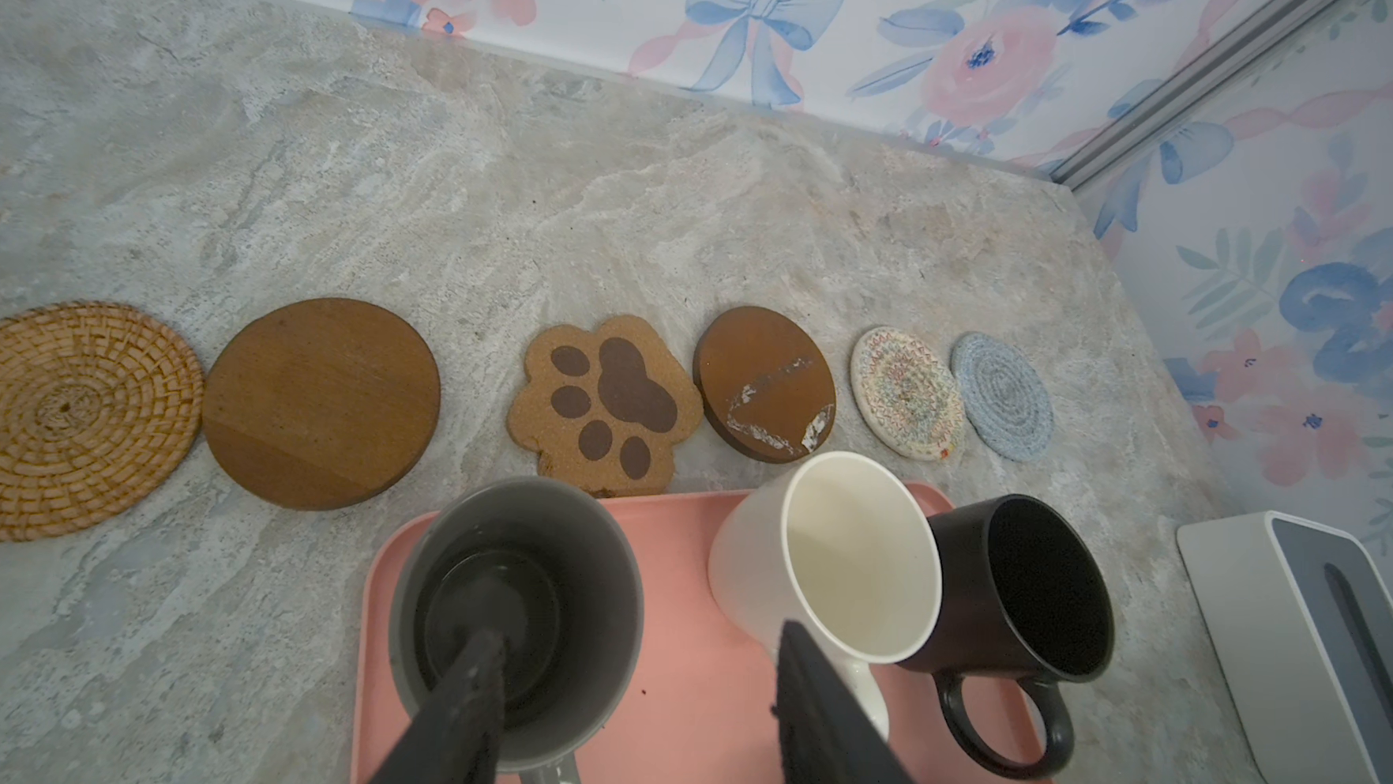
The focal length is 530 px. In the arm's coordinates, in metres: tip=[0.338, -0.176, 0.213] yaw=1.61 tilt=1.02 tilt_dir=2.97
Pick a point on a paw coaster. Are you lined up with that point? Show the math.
Paw coaster: at (607, 400)
Spot straight below the gripper: (506, 662)
Error right in the image ≈ 0.045 m
Error up in the image ≈ 0.131 m
Image right, in the arm's axes = (cos(yaw), sin(yaw)) = (cos(1.61), sin(1.61)) = (-0.039, 0.999)
Image up, in the arm's axes = (-sin(yaw), cos(yaw)) = (-0.999, -0.039)
Move = error right × image right + error up × image up = 0.045 × (-0.039, 0.999) + 0.131 × (-0.999, -0.039) = (-0.133, 0.040) m
Goal = tip + move = (0.338, -0.176) + (-0.133, 0.040) = (0.205, -0.136) m
Length of the move = √((-0.133)² + 0.040²) = 0.139 m
Lined up (within 0.02 m)? 0.139 ≥ 0.02, so no
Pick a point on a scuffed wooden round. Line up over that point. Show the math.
Scuffed wooden round: at (764, 391)
Spot straight below the gripper: (506, 662)
Error right in the image ≈ 0.152 m
Error up in the image ≈ 0.148 m
Image right, in the arm's axes = (cos(yaw), sin(yaw)) = (cos(1.61), sin(1.61)) = (-0.039, 0.999)
Image up, in the arm's axes = (-sin(yaw), cos(yaw)) = (-0.999, -0.039)
Move = error right × image right + error up × image up = 0.152 × (-0.039, 0.999) + 0.148 × (-0.999, -0.039) = (-0.154, 0.146) m
Goal = tip + move = (0.338, -0.176) + (-0.154, 0.146) = (0.184, -0.030) m
Length of the move = √((-0.154)² + 0.146²) = 0.212 m
Lined up before the move (within 0.02 m)? 0.212 ≥ 0.02, so no
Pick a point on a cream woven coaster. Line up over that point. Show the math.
Cream woven coaster: at (908, 391)
Spot straight below the gripper: (506, 662)
Error right in the image ≈ 0.281 m
Error up in the image ≈ 0.168 m
Image right, in the arm's axes = (cos(yaw), sin(yaw)) = (cos(1.61), sin(1.61)) = (-0.039, 0.999)
Image up, in the arm's axes = (-sin(yaw), cos(yaw)) = (-0.999, -0.039)
Move = error right × image right + error up × image up = 0.281 × (-0.039, 0.999) + 0.168 × (-0.999, -0.039) = (-0.179, 0.274) m
Goal = tip + move = (0.338, -0.176) + (-0.179, 0.274) = (0.159, 0.098) m
Length of the move = √((-0.179)² + 0.274²) = 0.327 m
Lined up before the move (within 0.02 m)? 0.327 ≥ 0.02, so no
